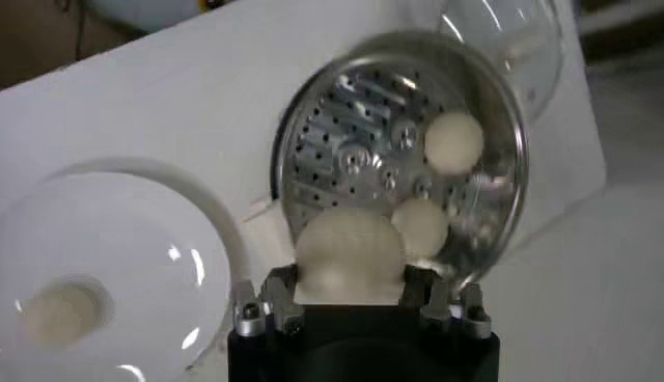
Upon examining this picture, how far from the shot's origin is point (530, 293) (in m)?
0.588

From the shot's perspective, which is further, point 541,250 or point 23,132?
point 541,250

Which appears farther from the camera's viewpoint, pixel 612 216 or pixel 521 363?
pixel 612 216

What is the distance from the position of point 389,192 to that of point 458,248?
0.389 feet

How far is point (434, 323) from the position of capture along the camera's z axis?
0.149 m

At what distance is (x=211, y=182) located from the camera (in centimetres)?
49.8

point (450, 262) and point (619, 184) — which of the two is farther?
point (619, 184)

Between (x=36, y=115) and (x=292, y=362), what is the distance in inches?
19.49

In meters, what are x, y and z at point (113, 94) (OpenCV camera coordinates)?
(-0.295, -0.129, 0.447)

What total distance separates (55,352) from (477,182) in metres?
0.627

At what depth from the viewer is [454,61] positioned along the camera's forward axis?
1.225 feet

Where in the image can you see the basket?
[358, 156]

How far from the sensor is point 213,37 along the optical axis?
1.558 feet

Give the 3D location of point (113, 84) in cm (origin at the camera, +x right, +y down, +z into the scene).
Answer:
(-29.4, -14.2, 44.5)

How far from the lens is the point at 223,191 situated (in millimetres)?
505

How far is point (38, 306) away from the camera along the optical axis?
17.79 inches

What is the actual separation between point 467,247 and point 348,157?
193mm

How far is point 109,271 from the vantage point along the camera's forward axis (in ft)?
1.551
